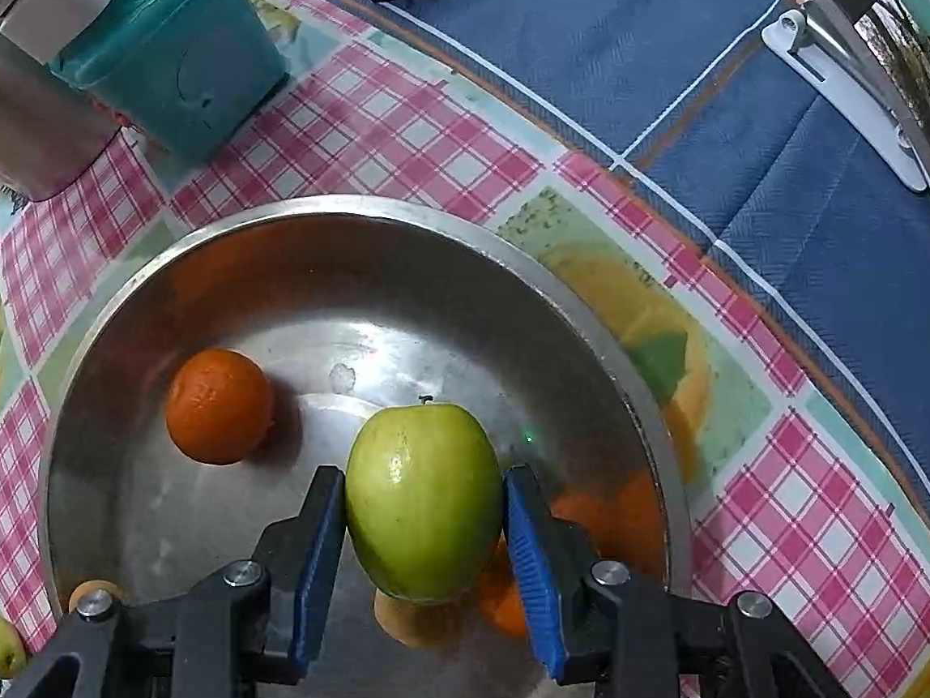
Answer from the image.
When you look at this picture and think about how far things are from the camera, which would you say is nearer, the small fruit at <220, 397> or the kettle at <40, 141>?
small fruit
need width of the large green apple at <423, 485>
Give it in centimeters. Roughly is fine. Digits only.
3
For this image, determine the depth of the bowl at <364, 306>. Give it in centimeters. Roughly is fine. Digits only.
17
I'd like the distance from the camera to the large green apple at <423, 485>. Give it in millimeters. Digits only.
100
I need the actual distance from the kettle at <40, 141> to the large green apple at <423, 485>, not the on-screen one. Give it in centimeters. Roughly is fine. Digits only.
29
